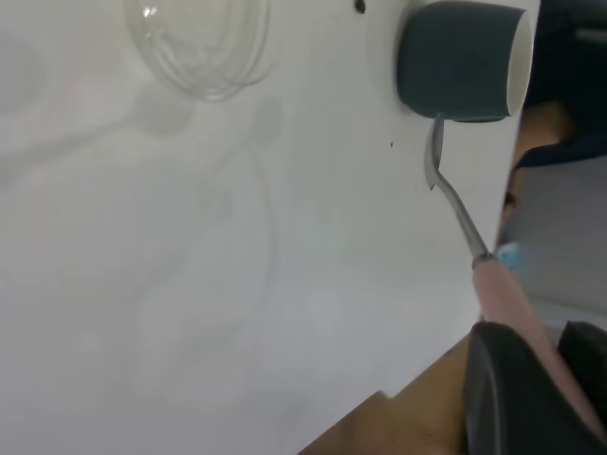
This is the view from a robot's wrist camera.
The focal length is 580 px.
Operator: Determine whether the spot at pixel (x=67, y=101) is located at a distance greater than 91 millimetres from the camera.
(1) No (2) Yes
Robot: 2
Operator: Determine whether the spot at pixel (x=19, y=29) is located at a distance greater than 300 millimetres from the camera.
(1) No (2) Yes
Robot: 1
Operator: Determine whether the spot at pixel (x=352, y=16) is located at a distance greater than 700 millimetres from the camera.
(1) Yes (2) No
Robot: 2
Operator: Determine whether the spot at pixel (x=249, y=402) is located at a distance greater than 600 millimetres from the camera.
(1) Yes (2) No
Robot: 2
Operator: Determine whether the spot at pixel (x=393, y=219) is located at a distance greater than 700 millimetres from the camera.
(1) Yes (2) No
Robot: 2
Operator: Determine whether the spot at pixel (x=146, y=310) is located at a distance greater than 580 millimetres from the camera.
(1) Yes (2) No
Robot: 2
